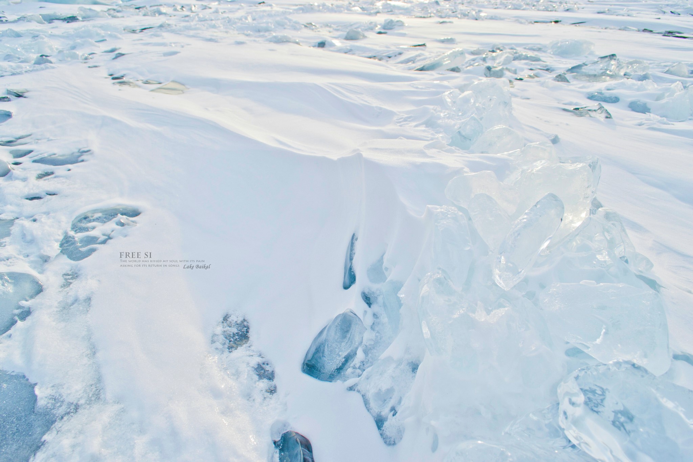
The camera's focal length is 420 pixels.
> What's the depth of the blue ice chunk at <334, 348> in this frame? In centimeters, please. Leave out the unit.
155.0
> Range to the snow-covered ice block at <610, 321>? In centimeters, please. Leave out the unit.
123.8
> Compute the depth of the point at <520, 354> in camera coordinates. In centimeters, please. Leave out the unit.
131.4
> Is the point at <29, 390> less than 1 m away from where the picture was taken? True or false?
false
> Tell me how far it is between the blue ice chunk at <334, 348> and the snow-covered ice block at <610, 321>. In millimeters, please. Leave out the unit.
897
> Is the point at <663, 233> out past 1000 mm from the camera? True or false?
true
